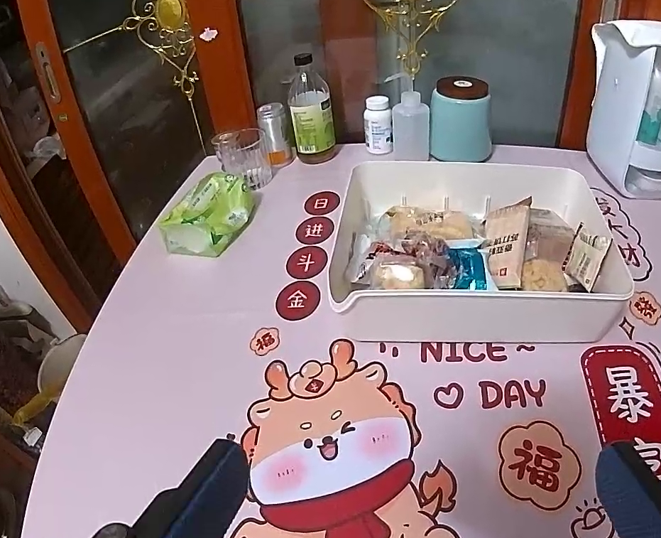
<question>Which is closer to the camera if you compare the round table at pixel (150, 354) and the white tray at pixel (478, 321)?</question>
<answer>The white tray</answer>
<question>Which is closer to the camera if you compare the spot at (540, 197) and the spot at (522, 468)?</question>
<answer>The spot at (522, 468)</answer>
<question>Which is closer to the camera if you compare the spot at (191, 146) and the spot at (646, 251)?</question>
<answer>The spot at (646, 251)</answer>
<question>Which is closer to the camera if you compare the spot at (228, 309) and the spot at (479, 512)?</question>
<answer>The spot at (479, 512)</answer>
